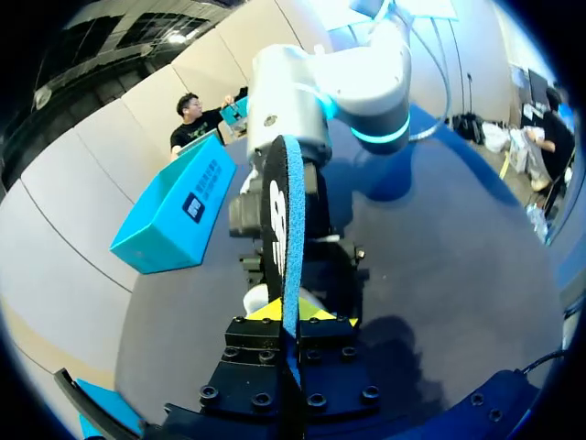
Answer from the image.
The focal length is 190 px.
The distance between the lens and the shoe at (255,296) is 134 mm.
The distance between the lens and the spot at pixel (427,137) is 340 mm.
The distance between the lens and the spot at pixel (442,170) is 271 mm.
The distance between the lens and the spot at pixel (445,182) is 254 mm.
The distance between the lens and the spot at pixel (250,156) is 190 mm.
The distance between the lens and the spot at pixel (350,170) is 371 mm.
